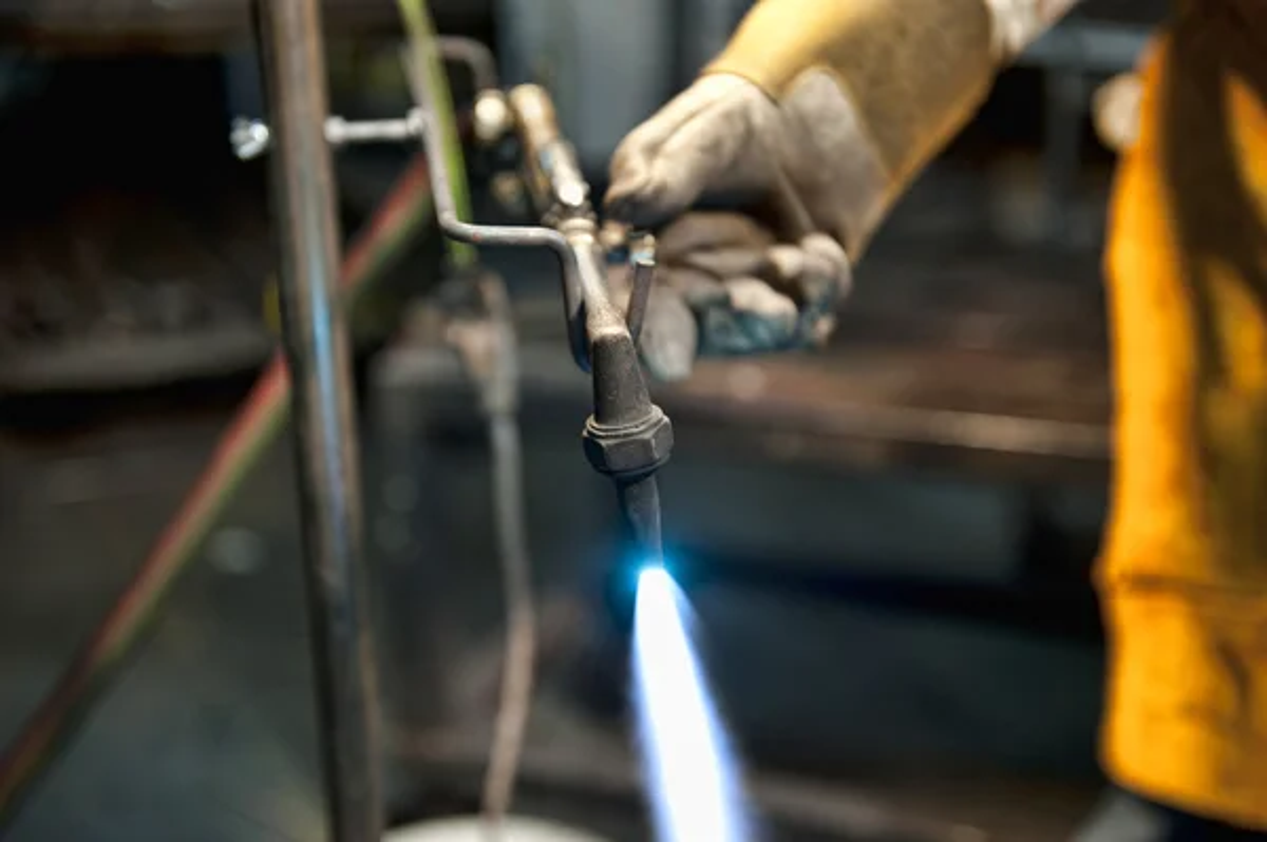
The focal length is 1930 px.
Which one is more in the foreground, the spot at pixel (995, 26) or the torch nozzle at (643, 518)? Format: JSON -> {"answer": "torch nozzle at (643, 518)"}
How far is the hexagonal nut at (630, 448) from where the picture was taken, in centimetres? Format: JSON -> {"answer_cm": 71.4}
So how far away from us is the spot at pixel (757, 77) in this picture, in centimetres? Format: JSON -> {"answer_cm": 95.9}
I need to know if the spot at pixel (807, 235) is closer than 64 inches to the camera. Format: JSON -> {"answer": true}
